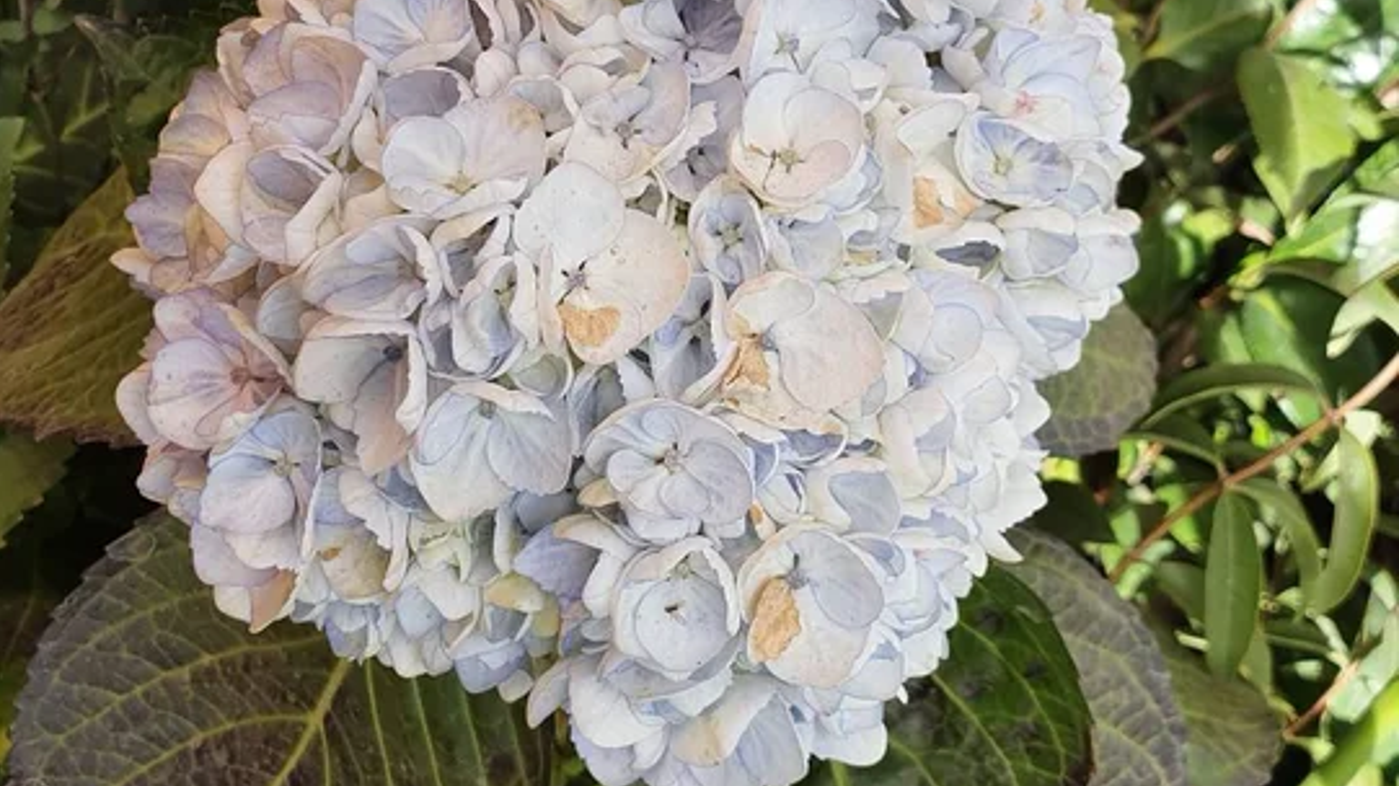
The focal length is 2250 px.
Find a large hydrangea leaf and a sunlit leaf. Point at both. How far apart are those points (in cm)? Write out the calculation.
Large hydrangea leaf: at (60, 334), depth ≈ 45.6 cm
Sunlit leaf: at (1232, 585), depth ≈ 50.2 cm
Gap across the image ≈ 25.6 cm
Depth gap = 50.2 − 45.6 = 4.6 cm
Total distance = √(gap across the image² + depth gap²) = √(25.6² + 4.6²) = 26.0 cm
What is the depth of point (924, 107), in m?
0.386
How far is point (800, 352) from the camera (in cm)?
36.7
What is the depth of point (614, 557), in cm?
37.3
